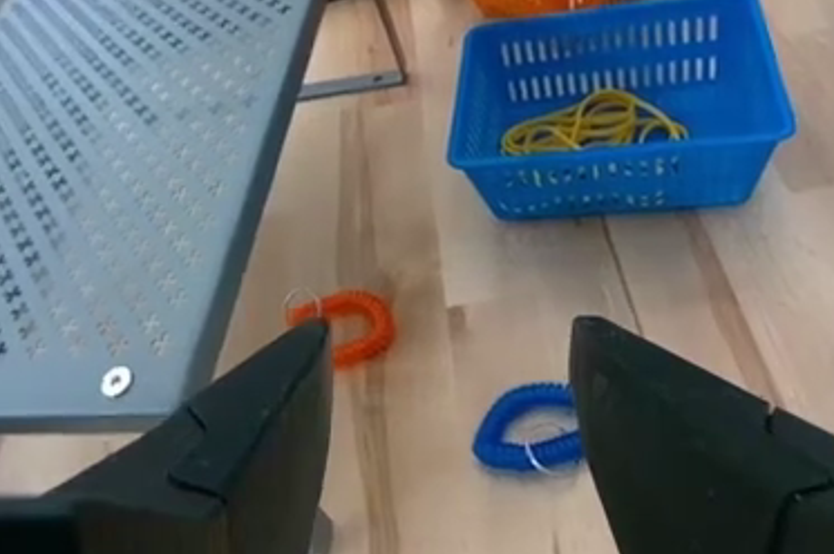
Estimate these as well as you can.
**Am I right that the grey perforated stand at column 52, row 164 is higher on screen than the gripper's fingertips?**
yes

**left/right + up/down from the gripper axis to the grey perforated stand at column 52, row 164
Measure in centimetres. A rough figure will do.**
left by 15 centimetres, down by 3 centimetres

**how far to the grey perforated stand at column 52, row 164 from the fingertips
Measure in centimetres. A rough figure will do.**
about 25 centimetres

